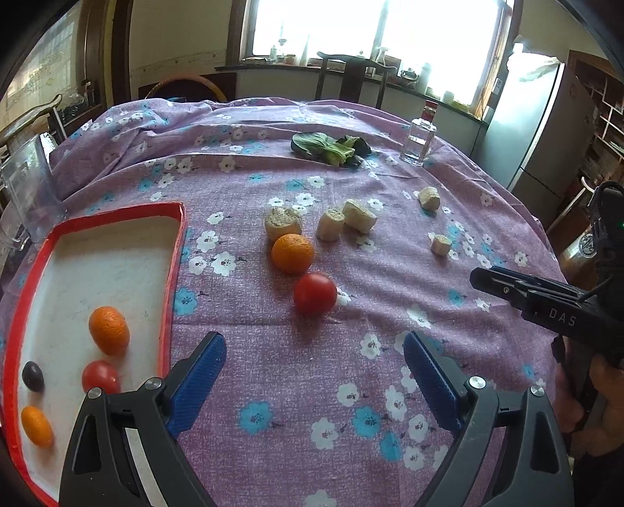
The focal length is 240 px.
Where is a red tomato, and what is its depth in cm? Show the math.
Pixel: (315, 293)
Edges: (293, 295), (337, 295)
Size in pixels = 337 - 293 = 44 px
True size ≈ 3.2 cm
Distance from the camera = focal length · true size / size in pixels = 240 · 3.2 / 44 = 17.5 cm
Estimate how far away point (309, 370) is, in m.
0.16
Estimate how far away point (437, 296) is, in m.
0.22
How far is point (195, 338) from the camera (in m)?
0.16
